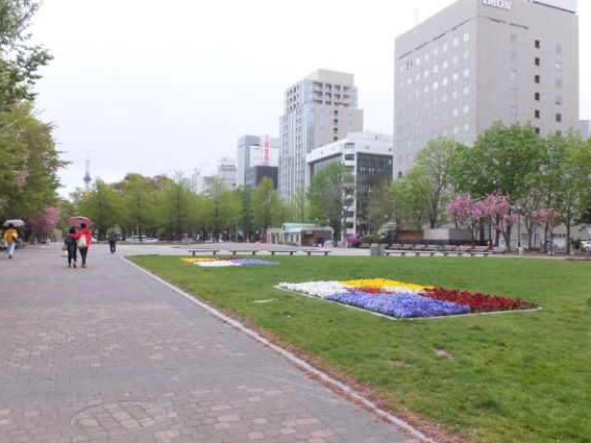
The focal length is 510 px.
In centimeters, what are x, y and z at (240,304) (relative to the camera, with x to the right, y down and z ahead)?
(-114, 173, 1053)

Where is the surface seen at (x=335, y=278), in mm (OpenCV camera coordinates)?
(1249, 1815, 16161)

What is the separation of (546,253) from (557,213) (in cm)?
496

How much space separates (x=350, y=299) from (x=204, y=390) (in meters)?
5.92

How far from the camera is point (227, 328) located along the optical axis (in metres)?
8.33

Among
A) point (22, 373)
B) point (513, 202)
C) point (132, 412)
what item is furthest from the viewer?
point (513, 202)

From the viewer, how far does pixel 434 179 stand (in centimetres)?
6300

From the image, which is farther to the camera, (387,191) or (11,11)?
(387,191)

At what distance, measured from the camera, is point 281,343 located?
723cm

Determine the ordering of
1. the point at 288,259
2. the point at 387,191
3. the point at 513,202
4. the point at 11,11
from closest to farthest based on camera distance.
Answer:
the point at 11,11 → the point at 288,259 → the point at 513,202 → the point at 387,191

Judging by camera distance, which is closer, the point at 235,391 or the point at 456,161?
the point at 235,391

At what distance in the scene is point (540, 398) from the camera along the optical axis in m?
4.87

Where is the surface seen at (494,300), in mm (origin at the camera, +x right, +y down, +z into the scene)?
(4195, 1673, 10850)

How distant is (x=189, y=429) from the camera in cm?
415

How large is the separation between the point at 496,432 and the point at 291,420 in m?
1.67

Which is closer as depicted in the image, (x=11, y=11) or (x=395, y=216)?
(x=11, y=11)

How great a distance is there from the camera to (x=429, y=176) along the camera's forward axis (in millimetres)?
63024

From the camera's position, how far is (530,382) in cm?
539

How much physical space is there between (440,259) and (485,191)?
81.2 feet

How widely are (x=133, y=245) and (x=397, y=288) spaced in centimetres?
5099

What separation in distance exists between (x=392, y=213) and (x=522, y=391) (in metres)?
65.1

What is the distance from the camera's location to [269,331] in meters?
7.98

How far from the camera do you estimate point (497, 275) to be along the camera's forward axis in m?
18.5
